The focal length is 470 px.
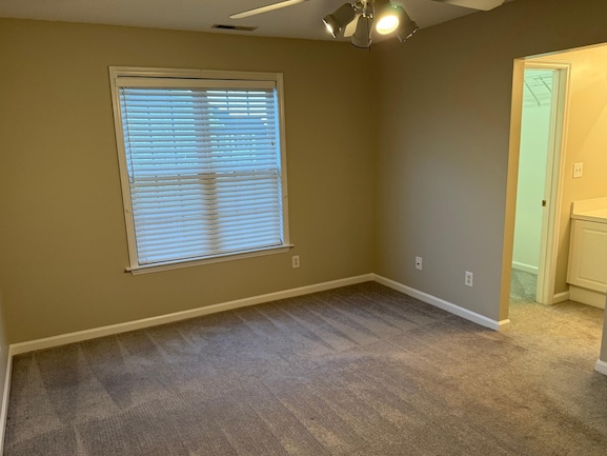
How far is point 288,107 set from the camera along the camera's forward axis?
4150mm

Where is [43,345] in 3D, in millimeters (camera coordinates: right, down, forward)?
(-1948, 884, 3473)

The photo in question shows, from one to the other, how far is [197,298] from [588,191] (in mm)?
3487

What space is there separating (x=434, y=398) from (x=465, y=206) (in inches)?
64.5

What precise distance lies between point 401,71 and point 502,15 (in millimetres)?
1053

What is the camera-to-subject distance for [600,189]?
4.07m

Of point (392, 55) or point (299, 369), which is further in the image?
point (392, 55)

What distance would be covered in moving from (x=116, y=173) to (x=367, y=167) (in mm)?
2350

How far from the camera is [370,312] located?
4036mm

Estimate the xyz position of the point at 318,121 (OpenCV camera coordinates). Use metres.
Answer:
(0.14, -0.98, 4.32)

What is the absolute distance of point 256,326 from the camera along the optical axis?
12.4 feet

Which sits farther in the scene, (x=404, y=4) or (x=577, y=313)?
(x=577, y=313)

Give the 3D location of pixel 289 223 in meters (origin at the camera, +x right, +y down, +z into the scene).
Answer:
(-0.13, -0.04, 4.34)

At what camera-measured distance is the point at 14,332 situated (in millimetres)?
3377

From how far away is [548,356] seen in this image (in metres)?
3.14

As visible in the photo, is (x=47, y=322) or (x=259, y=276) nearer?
(x=47, y=322)

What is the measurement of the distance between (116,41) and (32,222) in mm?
1441

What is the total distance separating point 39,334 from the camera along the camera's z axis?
346 centimetres

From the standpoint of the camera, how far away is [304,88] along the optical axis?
420 cm

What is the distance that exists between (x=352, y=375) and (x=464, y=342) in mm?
957

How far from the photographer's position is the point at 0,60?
3109 mm
